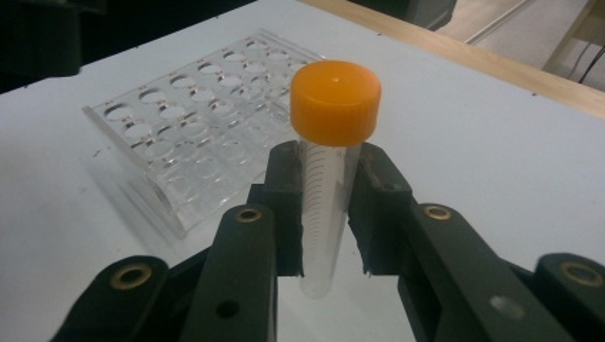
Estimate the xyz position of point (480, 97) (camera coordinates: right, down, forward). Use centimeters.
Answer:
(18.9, -7.8, 32.8)

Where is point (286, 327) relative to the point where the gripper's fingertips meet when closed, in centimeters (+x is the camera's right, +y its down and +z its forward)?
(-1.8, 8.5, 6.9)

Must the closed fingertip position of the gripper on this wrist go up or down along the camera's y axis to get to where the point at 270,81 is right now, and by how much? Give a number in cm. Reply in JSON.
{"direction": "up", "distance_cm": 7.1}

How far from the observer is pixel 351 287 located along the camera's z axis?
19.7cm

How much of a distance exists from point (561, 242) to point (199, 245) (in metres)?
0.255

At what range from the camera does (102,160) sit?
26.4 cm

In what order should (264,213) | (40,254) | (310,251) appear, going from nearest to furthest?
(264,213)
(310,251)
(40,254)

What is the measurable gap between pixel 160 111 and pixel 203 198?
0.065 meters

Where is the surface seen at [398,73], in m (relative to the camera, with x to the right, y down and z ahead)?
(0.112, -0.113, 0.358)

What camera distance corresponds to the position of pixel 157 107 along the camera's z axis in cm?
20.5

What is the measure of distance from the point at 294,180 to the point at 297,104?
0.070ft

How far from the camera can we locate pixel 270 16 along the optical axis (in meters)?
0.453

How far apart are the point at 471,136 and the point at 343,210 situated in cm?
25.5

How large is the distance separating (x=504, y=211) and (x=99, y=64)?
44.0cm

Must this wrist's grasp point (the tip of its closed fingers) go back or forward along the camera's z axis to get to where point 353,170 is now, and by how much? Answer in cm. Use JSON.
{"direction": "back", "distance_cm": 3.5}

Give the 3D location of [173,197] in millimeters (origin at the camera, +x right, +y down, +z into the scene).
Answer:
(-80, 16, 192)

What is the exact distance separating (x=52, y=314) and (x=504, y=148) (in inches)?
14.24

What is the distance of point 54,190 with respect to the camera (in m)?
0.243

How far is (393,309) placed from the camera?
18.8 cm

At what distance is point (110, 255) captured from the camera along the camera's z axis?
0.209 meters

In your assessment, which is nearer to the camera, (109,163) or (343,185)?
(343,185)

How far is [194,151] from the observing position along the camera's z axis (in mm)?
181

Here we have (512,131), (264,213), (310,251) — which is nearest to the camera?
(264,213)

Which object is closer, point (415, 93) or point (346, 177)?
point (346, 177)

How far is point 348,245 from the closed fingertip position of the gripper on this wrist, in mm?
116

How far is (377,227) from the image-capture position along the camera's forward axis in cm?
7.7
